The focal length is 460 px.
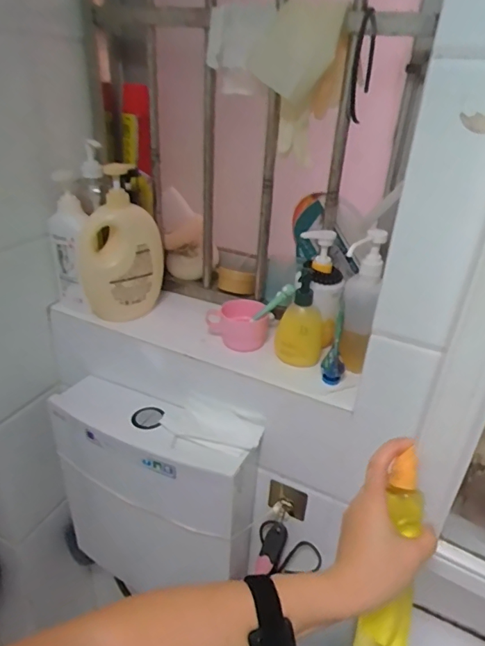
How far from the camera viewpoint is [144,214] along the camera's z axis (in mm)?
749

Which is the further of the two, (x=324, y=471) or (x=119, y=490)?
(x=119, y=490)

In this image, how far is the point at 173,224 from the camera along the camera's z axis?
902 millimetres

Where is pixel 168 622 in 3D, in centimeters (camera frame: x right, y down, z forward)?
(-5.4, 22.0, 34.1)

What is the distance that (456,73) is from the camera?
431mm

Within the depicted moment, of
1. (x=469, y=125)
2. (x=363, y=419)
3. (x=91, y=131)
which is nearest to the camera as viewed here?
(x=469, y=125)

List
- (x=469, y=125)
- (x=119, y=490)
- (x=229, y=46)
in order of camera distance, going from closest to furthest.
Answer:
(x=469, y=125) < (x=229, y=46) < (x=119, y=490)

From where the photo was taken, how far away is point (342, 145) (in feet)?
2.26

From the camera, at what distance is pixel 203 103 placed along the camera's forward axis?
75.2 centimetres

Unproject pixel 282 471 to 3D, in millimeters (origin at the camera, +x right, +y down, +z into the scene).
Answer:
(65, 240, 750)

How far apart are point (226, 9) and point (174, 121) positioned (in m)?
0.19

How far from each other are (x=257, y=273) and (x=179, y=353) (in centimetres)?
22.4

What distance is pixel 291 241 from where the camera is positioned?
85.8cm

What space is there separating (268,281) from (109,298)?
0.925ft

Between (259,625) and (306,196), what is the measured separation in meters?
0.64

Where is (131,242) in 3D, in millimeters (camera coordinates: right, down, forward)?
(-179, -130, 749)

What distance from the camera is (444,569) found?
50.0 cm

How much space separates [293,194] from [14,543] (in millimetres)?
893

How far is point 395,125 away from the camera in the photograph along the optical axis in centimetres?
73.1

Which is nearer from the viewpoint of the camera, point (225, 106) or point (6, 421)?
point (225, 106)

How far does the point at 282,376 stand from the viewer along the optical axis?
702 millimetres

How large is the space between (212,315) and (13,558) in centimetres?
69.6

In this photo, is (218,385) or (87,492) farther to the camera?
(87,492)
